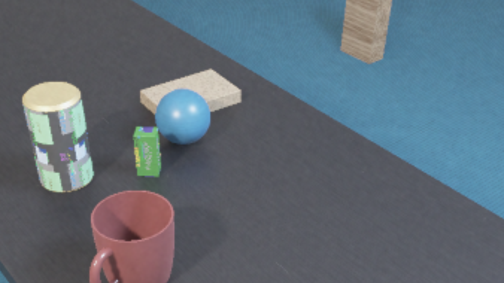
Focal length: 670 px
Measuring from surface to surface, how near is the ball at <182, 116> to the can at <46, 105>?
10.0 cm
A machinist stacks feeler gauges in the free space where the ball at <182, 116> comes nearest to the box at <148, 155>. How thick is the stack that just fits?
3.4 cm
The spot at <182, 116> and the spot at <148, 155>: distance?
7.2 cm
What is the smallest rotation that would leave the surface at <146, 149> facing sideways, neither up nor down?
0 deg
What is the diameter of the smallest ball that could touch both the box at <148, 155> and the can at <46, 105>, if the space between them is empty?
5.6 cm
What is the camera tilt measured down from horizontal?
33 deg
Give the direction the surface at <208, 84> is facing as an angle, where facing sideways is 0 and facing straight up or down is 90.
90 deg
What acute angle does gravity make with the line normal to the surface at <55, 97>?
1 deg
